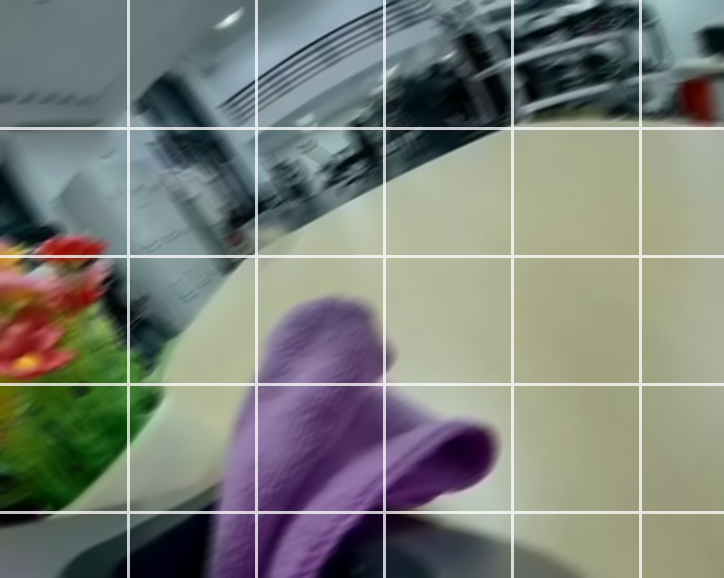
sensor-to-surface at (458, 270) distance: 32.1 cm
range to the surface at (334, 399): 7.6 cm
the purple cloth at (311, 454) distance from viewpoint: 6.8 cm
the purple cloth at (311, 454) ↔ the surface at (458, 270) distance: 28.4 cm
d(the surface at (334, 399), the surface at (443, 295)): 23.6 cm
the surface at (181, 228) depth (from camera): 219.2 cm
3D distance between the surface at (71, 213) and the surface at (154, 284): 87.6 cm
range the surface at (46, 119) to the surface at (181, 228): 174.6 cm
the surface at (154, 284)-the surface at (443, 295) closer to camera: the surface at (443, 295)
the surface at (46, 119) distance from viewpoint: 148.5 cm
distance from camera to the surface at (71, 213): 143.9 cm
